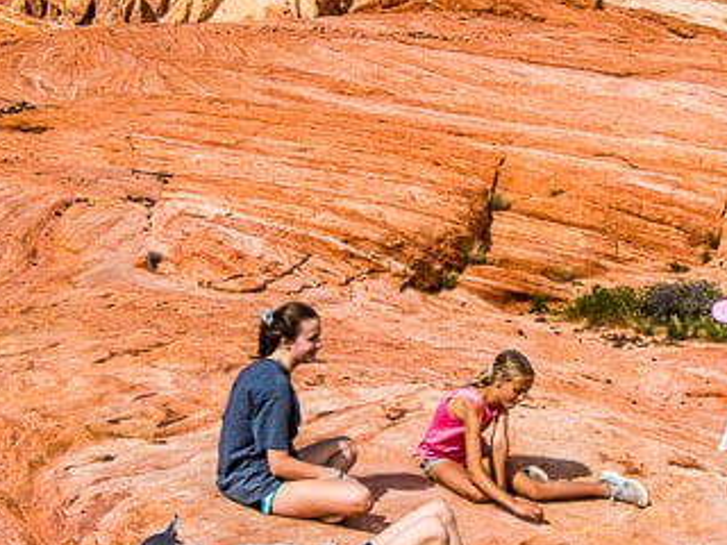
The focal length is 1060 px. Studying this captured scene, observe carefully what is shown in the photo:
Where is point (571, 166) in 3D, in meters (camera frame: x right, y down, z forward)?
(3.17, -1.61, 16.33)

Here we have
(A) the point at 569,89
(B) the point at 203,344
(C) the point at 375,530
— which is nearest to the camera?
(C) the point at 375,530

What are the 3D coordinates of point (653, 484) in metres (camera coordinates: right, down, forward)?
(1.97, 1.45, 7.19)

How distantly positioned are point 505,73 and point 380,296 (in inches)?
308

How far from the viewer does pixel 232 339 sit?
10323 mm

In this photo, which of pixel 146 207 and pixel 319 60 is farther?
pixel 319 60

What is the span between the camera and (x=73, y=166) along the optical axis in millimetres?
15842

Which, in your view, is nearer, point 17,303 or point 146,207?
point 17,303

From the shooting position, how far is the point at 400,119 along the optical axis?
697 inches

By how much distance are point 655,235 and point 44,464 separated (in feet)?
35.2

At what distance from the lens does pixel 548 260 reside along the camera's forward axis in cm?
1520

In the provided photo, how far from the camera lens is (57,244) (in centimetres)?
1323

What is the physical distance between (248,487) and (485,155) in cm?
1094

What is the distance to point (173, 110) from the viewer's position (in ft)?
58.2

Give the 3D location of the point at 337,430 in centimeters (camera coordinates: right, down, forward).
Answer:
(-20, 121, 805)

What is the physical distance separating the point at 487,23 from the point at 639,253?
1019 centimetres

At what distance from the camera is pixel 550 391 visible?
992 centimetres

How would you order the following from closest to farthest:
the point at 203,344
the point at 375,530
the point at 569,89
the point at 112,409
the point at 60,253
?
the point at 375,530, the point at 112,409, the point at 203,344, the point at 60,253, the point at 569,89

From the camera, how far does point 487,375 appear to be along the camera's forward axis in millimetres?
6644

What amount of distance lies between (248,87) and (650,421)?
11909 millimetres

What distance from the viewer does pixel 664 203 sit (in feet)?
51.8

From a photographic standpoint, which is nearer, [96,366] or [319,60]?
[96,366]

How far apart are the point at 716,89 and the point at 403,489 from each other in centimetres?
1426
